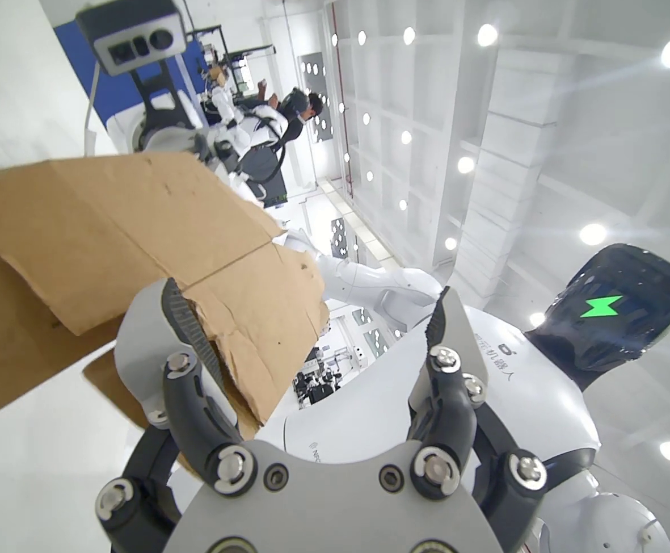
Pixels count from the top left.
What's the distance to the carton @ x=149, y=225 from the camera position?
12.4cm
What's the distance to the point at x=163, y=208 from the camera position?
13.5cm
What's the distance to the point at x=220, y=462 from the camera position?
5.8cm
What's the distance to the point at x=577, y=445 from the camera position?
30.8cm
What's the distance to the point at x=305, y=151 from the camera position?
670.7cm
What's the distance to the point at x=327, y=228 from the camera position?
716.1cm
